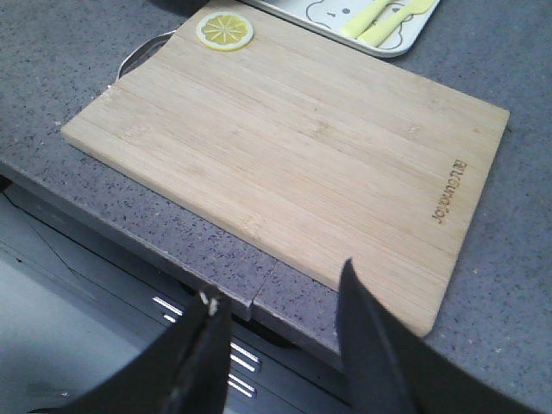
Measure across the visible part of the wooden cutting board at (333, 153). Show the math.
True size ≈ 32.0 cm
Opposite edges: (153, 57), (468, 225)
Size in the image = sqrt((468 - 153)^2 + (225 - 57)^2) = 357 px
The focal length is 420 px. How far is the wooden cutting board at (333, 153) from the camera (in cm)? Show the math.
Depth = focal length * true size / size in the image = 420 * 32.0 / 357 = 37.6 cm
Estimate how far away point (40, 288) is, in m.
1.057
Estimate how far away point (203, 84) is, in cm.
40.0
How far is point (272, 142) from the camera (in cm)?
36.7
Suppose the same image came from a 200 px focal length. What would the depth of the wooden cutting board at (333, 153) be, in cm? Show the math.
Depth = focal length * true size / size in the image = 200 * 32.0 / 357 = 17.9 cm
